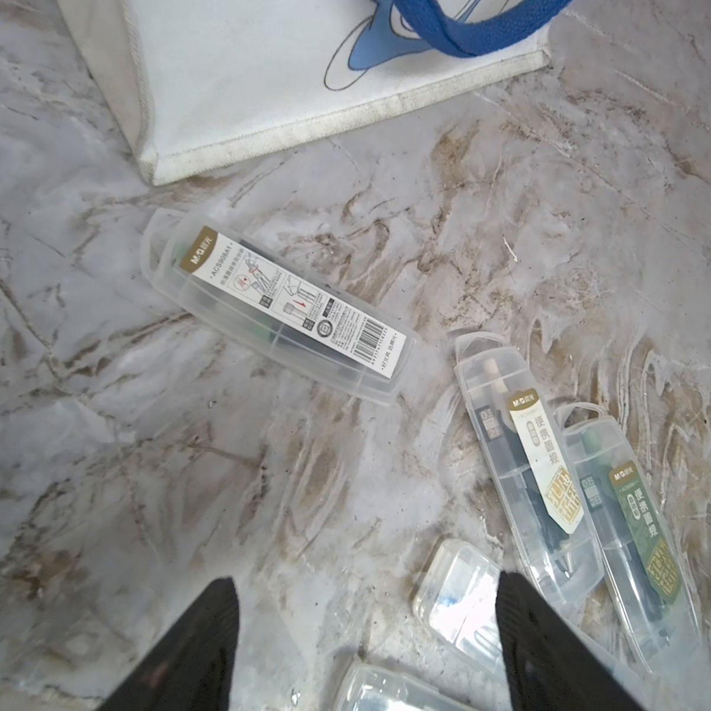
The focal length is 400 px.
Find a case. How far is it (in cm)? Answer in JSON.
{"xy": [269, 304], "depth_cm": 19.1}
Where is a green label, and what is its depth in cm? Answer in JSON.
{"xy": [641, 514], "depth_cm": 22.6}
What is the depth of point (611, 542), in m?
0.221
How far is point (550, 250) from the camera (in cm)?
27.7
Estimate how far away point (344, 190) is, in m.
0.239
